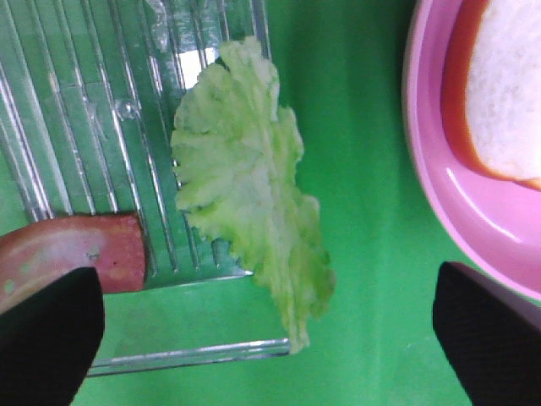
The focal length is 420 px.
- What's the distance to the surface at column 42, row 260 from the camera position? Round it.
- Approximately 20 cm.
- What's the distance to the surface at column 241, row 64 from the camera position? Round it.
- Approximately 14 cm.
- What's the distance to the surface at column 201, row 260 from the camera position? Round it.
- Approximately 21 cm.
